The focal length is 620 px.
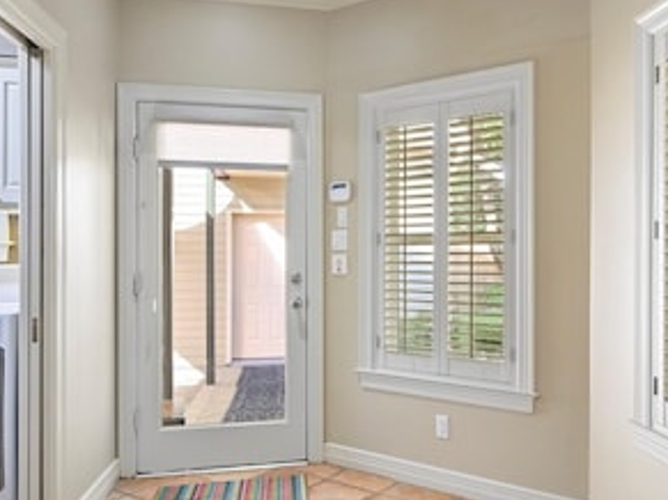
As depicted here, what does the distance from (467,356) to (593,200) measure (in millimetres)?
994

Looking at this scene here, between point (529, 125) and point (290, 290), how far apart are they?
1.61 m

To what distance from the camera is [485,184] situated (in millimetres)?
2942

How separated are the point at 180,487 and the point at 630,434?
7.40 ft

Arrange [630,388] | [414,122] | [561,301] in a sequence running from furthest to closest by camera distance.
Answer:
[414,122] > [561,301] > [630,388]

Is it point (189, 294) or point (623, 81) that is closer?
point (623, 81)

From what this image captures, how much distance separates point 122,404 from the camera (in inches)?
137

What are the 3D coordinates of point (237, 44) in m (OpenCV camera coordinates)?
(-0.51, -1.15, 3.51)

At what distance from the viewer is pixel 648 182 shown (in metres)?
2.17

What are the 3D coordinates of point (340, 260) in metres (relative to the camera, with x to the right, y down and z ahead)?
(0.06, 0.06, 3.51)

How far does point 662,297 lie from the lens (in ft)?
6.95

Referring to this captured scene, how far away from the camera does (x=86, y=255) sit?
3011mm

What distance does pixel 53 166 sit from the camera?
261cm

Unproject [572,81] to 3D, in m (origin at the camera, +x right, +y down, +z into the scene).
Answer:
(1.09, -0.77, 2.66)

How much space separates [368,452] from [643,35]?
8.26 feet

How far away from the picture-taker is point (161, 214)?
3499 mm

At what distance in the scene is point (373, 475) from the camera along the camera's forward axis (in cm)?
341

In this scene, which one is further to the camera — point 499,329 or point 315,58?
point 315,58

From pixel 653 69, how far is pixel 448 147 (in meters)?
1.10

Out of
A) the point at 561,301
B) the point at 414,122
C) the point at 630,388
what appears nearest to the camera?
the point at 630,388

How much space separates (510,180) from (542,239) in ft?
1.07

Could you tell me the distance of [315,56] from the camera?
11.7 feet

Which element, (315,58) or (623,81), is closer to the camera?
(623,81)
